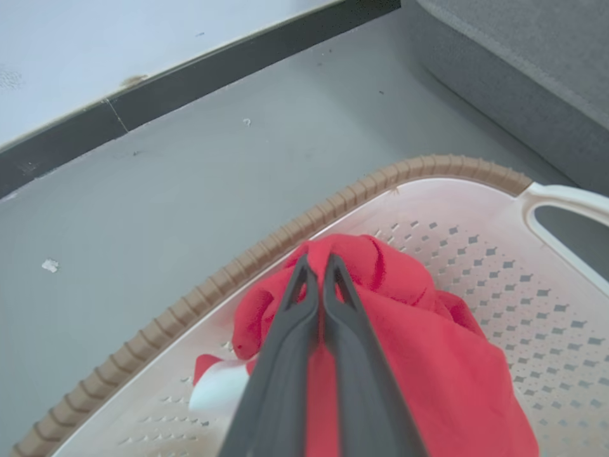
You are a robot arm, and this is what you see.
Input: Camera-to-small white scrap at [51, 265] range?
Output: 302 mm.
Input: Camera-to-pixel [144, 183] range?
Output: 342 mm.
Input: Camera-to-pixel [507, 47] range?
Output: 224 mm.
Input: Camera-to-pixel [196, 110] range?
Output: 389 mm.
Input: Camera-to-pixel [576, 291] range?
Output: 141 mm.
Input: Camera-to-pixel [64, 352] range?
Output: 270 mm.
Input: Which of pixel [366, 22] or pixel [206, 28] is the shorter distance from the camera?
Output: Pixel [206, 28].
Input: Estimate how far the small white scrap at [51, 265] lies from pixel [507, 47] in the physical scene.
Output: 444 mm.
